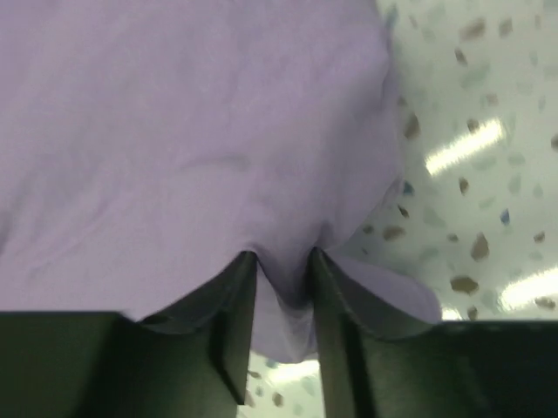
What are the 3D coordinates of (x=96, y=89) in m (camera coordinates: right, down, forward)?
(-0.205, -0.136, 0.367)

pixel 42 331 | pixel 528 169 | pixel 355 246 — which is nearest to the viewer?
pixel 42 331

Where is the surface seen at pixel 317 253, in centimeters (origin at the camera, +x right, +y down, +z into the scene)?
(1.2, 1.5, 13.2)

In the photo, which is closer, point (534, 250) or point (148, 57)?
point (534, 250)

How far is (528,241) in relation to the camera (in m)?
0.27

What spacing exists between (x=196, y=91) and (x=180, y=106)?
0.02m

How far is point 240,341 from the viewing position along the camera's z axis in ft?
0.31

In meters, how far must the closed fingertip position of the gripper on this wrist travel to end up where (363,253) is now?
0.20

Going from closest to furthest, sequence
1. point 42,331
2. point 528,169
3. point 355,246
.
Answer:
point 42,331, point 528,169, point 355,246

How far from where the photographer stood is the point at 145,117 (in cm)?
35.4

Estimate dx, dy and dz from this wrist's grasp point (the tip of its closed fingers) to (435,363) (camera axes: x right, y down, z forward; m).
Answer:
(0.016, -0.003, -0.116)

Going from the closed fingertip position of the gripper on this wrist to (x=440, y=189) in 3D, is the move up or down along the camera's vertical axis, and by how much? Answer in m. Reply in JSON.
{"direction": "up", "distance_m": 0.040}

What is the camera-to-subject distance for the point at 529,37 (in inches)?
10.48

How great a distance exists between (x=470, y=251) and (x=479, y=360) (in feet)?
0.97

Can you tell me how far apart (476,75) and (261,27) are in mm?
196

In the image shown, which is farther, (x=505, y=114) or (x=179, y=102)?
(x=179, y=102)

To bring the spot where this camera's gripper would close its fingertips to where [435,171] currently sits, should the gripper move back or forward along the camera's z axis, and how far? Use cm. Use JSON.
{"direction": "forward", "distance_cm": 15.1}

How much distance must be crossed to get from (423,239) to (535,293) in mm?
94

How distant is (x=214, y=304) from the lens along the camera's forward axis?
0.276 ft

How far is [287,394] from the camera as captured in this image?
0.38 m

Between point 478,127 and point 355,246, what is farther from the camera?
point 355,246

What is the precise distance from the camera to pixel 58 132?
0.37 m

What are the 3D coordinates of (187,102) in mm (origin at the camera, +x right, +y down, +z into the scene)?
(-98, -112, 342)

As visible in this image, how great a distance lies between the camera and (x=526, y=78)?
26.8cm

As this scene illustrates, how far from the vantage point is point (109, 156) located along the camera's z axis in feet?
1.18

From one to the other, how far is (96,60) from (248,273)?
1.212ft
